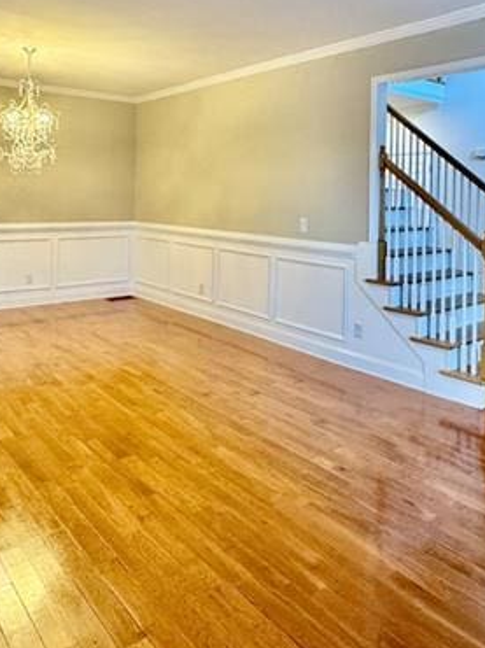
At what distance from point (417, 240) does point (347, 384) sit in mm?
1660

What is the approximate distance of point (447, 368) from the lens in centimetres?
419

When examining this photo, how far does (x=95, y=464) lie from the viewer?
3057mm

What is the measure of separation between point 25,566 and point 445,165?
178 inches

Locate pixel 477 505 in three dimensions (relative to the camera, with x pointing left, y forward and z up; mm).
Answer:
(-1063, 2834, -765)

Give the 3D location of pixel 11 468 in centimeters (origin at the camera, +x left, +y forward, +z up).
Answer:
(116, 300, -67)

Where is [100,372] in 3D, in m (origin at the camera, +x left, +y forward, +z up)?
(1.11, 4.48, -0.32)

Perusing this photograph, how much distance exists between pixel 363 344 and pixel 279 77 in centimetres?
256

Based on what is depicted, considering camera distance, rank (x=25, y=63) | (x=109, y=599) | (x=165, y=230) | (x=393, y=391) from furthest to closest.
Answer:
1. (x=165, y=230)
2. (x=25, y=63)
3. (x=393, y=391)
4. (x=109, y=599)

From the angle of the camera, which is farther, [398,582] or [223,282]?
[223,282]

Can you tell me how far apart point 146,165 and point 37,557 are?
5528 millimetres

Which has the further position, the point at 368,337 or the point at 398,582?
the point at 368,337

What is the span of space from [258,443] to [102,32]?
10.6 feet

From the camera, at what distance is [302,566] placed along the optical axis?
7.78ft

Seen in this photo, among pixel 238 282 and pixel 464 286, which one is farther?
pixel 238 282

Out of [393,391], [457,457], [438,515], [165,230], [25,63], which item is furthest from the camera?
[165,230]

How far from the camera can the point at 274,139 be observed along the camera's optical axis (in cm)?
512

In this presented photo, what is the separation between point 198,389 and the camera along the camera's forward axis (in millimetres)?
4180

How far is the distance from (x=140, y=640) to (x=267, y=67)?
457 cm

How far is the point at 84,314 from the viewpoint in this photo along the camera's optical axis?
6368 millimetres

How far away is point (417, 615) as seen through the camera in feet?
7.11

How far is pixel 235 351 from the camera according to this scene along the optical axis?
514 cm

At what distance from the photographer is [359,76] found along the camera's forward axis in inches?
167
